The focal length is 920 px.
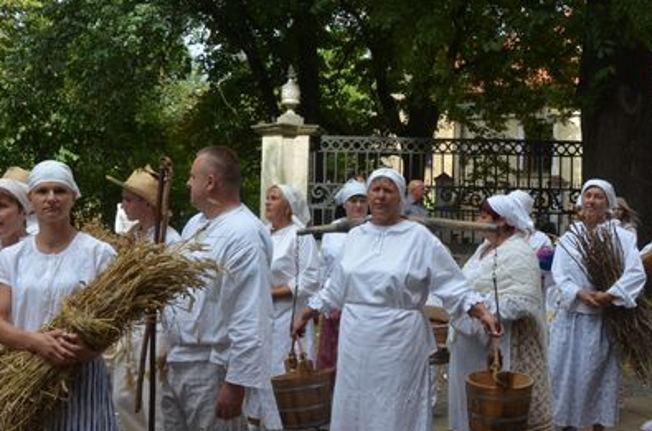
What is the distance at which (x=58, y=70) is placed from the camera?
54.7ft

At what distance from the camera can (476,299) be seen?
5.37 meters

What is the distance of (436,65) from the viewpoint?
52.4 feet

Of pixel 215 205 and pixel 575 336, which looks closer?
pixel 215 205

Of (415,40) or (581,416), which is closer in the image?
(581,416)

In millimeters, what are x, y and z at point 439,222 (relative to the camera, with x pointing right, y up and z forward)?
(738, -45, 5967)

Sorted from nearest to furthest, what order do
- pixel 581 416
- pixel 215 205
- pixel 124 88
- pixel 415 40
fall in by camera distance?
pixel 215 205 < pixel 581 416 < pixel 415 40 < pixel 124 88

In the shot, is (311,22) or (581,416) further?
(311,22)

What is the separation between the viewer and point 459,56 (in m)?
17.5

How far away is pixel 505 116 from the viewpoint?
688 inches

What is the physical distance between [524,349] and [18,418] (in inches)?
137

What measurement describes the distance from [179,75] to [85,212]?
192 inches

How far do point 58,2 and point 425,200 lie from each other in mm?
8298

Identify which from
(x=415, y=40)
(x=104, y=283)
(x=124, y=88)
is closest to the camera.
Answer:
(x=104, y=283)

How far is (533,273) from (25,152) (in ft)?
56.9

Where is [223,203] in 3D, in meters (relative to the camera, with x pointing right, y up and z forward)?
(-0.50, 0.06, 4.44)

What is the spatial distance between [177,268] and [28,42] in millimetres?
14424

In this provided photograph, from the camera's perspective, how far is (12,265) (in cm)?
381

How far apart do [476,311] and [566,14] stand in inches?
309

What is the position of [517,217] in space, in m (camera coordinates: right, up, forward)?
(1.20, -0.01, 5.80)

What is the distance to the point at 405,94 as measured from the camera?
62.0 ft

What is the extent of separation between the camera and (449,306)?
541 centimetres

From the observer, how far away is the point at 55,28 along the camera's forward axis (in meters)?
16.5
